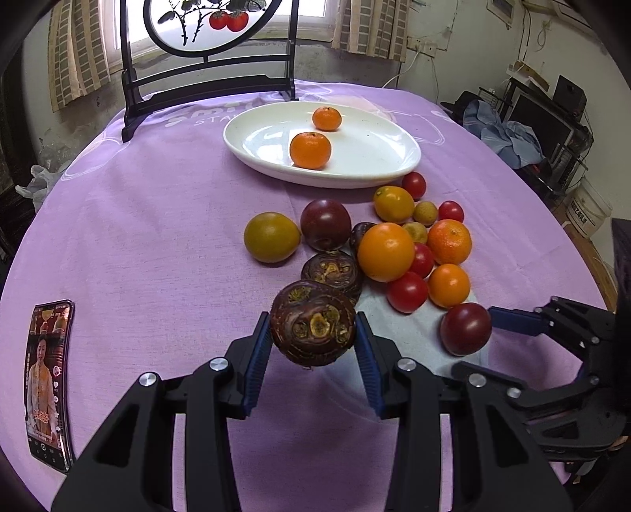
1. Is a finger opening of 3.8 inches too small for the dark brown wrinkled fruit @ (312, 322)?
no
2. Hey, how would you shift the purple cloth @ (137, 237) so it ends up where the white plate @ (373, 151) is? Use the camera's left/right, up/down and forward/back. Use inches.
10.0 inches right / 5.1 inches up / 4.8 inches forward
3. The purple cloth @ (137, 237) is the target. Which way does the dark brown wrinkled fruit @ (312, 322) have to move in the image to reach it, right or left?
left
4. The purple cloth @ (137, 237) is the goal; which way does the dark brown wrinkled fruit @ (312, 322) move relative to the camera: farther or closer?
farther
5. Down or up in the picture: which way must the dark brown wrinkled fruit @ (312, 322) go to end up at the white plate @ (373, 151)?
up
